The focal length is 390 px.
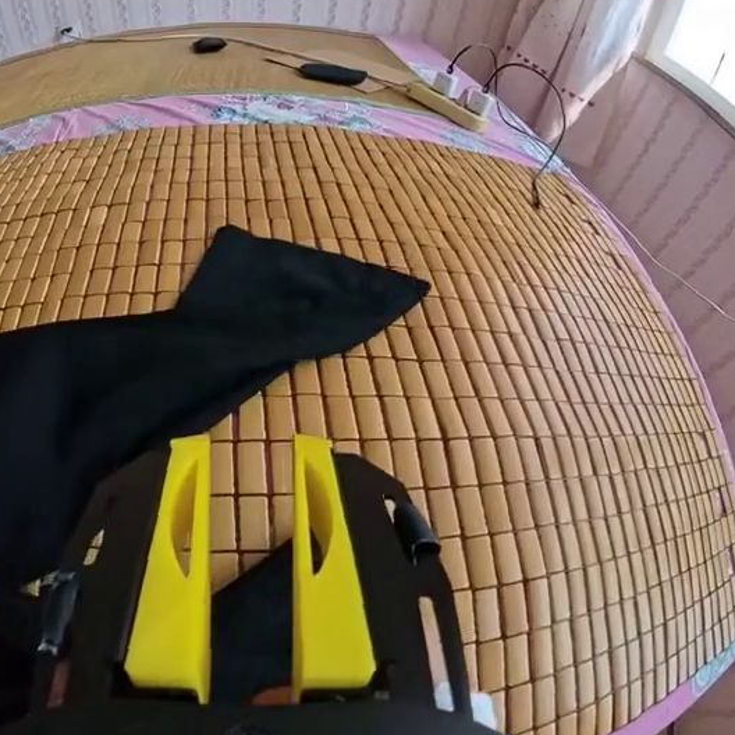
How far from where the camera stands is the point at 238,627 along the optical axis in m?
0.20

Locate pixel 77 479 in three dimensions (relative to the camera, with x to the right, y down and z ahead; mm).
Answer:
(-204, 75, 216)

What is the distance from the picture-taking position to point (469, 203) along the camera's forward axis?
0.57 metres

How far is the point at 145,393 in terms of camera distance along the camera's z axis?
0.27 metres

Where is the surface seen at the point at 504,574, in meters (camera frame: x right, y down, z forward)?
(0.116, 0.152, 0.277)

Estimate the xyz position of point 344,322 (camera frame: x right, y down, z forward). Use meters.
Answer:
(-0.020, -0.041, 0.365)

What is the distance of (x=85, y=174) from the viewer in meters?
0.43

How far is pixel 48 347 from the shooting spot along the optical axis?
263mm

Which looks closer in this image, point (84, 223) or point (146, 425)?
point (146, 425)

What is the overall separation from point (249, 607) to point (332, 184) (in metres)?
0.49

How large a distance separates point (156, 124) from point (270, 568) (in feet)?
2.29

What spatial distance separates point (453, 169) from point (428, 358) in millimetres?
424

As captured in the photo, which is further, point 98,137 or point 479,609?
point 98,137

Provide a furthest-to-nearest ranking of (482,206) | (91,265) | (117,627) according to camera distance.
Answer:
(482,206), (91,265), (117,627)

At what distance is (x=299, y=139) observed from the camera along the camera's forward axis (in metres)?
0.57

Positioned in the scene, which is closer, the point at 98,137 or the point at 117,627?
the point at 117,627

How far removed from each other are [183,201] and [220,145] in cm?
16.4

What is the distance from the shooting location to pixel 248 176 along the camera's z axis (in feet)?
1.58

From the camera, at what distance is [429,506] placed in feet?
0.95

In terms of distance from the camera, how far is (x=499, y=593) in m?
0.27

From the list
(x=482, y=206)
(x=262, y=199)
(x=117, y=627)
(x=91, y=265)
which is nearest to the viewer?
(x=117, y=627)

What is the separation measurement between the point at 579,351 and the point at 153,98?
33.01 inches

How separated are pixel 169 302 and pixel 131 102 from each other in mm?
596
